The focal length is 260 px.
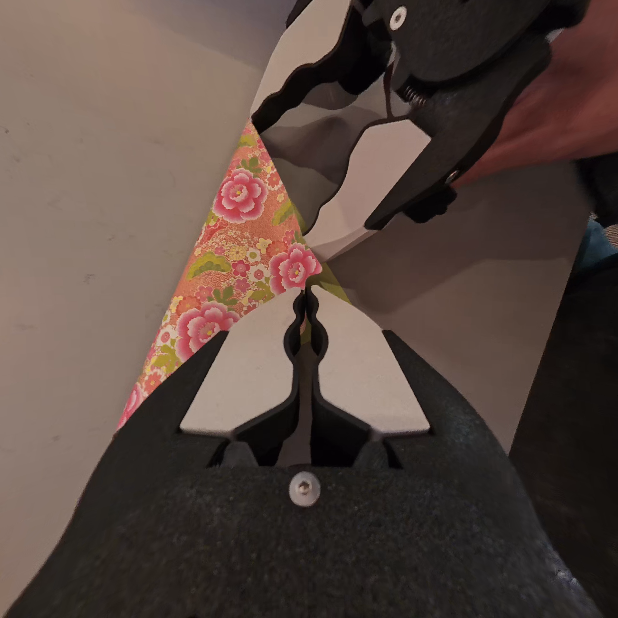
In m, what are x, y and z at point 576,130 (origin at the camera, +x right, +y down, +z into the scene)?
(0.116, -0.078, 0.113)

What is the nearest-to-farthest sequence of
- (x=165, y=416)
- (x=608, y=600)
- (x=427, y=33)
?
1. (x=165, y=416)
2. (x=427, y=33)
3. (x=608, y=600)

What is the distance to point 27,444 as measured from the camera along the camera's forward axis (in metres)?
0.147

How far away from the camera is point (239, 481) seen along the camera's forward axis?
5.0cm

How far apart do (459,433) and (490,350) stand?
126mm

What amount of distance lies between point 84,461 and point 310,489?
0.549 feet

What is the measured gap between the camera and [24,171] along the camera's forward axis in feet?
0.560

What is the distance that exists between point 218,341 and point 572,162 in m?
0.261

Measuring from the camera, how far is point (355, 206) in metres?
0.119

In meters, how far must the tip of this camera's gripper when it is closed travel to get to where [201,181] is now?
0.108

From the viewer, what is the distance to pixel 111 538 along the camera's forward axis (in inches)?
1.69

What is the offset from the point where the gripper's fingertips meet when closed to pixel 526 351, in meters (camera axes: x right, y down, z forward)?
(0.137, 0.037, 0.019)

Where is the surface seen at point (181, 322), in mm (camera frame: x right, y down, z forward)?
(-65, 7, 133)

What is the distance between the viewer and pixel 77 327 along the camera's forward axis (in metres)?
0.157

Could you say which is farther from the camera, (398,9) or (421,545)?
(398,9)

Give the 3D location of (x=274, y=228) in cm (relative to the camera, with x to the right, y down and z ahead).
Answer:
(-2.0, -4.6, 14.8)

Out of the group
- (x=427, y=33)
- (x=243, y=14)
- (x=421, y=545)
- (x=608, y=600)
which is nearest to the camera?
(x=421, y=545)

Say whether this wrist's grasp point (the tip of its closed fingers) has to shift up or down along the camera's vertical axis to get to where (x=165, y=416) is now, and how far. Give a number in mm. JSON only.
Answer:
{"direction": "down", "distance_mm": 37}

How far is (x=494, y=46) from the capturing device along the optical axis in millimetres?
77

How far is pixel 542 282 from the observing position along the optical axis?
0.553 ft

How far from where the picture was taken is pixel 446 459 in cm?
5.7

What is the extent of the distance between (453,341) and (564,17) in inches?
5.39

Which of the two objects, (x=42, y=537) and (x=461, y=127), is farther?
(x=42, y=537)

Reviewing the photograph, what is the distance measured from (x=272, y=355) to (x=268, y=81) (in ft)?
0.508

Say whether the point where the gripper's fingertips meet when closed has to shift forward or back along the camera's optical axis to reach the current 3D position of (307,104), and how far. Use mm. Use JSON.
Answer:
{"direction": "forward", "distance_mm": 40}

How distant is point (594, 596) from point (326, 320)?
0.222 m

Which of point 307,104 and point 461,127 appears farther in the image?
point 307,104
